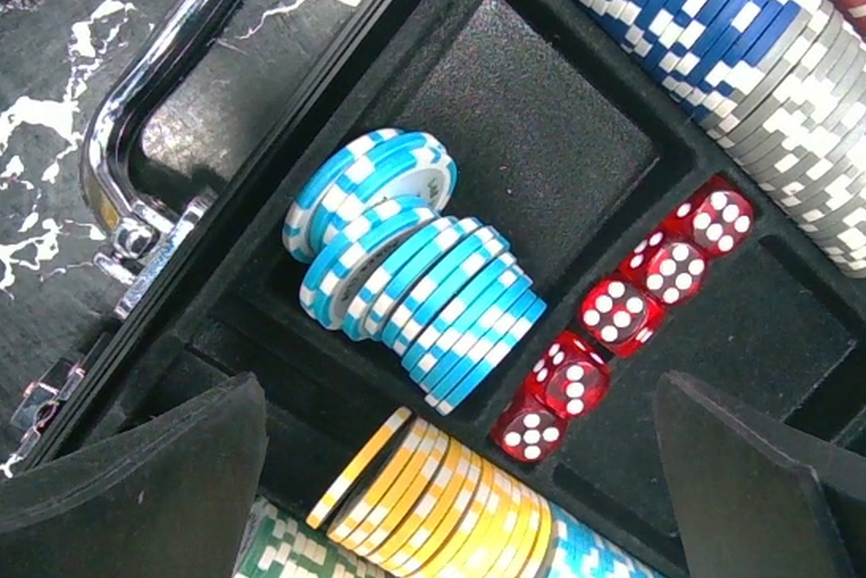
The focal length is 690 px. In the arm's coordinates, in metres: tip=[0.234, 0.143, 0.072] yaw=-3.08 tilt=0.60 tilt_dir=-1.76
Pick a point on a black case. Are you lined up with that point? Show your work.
Black case: at (471, 59)
Spot straight below the gripper: (451, 360)
Error right in the image ≈ 0.011 m
Error up in the image ≈ 0.068 m
Image right, in the arm's axes = (cos(yaw), sin(yaw)) = (cos(-3.08), sin(-3.08)) = (-0.998, -0.062)
Image up, in the arm's axes = (-sin(yaw), cos(yaw)) = (0.062, -0.998)
Move = error right * image right + error up * image up = 0.011 * (-0.998, -0.062) + 0.068 * (0.062, -0.998) = (-0.007, -0.069) m
New position = tip + move = (0.234, 0.143) + (-0.007, -0.069) = (0.227, 0.074) m
Length of the move = sqrt((-0.007)^2 + (-0.069)^2) = 0.069 m
Lined up (within 0.02 m)? 0.069 >= 0.02, so no
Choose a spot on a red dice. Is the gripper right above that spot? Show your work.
Red dice: at (570, 375)
Spot straight below the gripper: (451, 360)
Error right in the image ≈ 0.035 m
Error up in the image ≈ -0.014 m
Image right, in the arm's axes = (cos(yaw), sin(yaw)) = (cos(-3.08), sin(-3.08)) = (-0.998, -0.062)
Image up, in the arm's axes = (-sin(yaw), cos(yaw)) = (0.062, -0.998)
Move = error right * image right + error up * image up = 0.035 * (-0.998, -0.062) + (-0.014) * (0.062, -0.998) = (-0.036, 0.012) m
New position = tip + move = (0.234, 0.143) + (-0.036, 0.012) = (0.198, 0.155) m
Length of the move = sqrt((-0.036)^2 + 0.012^2) = 0.038 m
Lined up (within 0.02 m)? 0.038 >= 0.02, so no
